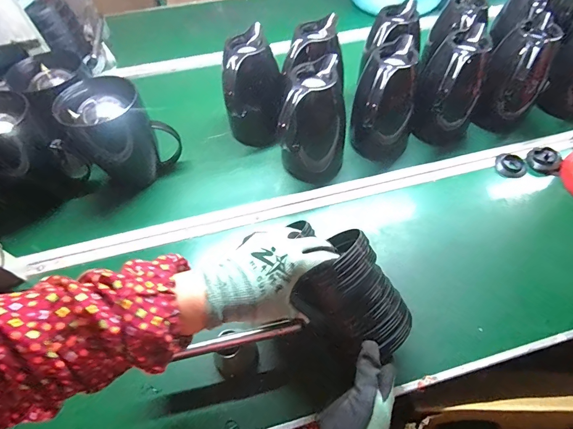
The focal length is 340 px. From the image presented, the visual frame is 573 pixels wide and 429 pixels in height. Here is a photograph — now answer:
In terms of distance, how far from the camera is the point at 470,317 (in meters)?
0.51

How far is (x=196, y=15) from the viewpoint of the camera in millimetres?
1048

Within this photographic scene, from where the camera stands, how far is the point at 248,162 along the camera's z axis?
27.58 inches

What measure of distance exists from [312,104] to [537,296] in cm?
49.4

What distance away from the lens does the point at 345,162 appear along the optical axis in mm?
696

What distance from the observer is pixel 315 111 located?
1.935 ft

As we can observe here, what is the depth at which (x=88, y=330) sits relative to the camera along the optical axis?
0.30 meters

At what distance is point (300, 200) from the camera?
2.092 feet

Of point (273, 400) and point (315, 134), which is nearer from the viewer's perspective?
point (273, 400)

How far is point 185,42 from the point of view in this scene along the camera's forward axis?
42.27 inches

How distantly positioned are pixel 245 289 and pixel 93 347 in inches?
5.39

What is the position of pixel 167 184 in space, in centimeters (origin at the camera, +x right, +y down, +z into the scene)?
(-24.1, -6.1, 69.9)

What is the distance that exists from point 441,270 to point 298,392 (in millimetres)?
314

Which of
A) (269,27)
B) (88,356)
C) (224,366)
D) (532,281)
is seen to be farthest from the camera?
(269,27)

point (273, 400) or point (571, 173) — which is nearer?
point (273, 400)

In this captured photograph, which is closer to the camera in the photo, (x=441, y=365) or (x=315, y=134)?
(x=441, y=365)

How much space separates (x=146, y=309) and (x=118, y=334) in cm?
2.8

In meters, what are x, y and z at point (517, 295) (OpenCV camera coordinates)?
(0.384, 0.134, 0.540)

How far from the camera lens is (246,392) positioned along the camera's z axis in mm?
476

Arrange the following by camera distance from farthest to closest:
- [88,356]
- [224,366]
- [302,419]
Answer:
[224,366] → [302,419] → [88,356]

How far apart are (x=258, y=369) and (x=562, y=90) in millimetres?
844

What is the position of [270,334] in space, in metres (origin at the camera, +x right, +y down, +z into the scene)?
(-0.021, 0.162, 0.457)

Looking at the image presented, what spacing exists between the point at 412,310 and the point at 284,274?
0.28 metres
